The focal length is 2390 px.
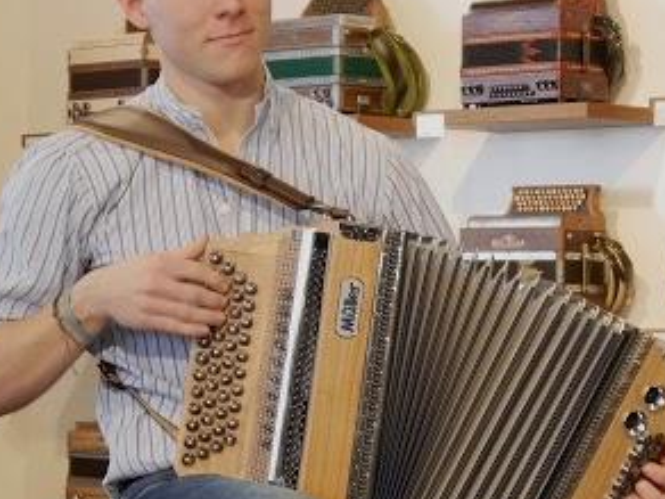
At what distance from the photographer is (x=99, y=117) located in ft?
10.6

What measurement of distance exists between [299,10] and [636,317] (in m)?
1.49

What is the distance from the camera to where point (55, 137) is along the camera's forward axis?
10.6 ft

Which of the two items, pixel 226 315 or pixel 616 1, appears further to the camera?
pixel 616 1

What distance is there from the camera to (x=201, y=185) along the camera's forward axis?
3.17m

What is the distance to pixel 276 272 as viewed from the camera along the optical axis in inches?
113

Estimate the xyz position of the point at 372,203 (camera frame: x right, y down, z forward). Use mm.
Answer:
(55, -63, 3303)

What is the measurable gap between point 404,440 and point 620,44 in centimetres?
350

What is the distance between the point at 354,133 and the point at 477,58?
3.01 metres

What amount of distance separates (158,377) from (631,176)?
3386 mm

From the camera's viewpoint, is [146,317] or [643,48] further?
[643,48]

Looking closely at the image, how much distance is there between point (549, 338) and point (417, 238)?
21cm

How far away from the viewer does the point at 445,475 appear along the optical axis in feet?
9.69

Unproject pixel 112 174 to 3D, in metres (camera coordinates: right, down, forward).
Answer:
(-0.29, -0.10, 3.18)

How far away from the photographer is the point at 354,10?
677 cm

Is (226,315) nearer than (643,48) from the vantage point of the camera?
Yes

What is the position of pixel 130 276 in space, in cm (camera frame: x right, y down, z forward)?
(-24, 3, 291)

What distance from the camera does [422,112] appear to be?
6627mm

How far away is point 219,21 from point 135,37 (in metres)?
3.98

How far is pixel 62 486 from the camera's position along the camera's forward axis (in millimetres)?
7747

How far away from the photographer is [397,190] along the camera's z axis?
333 cm
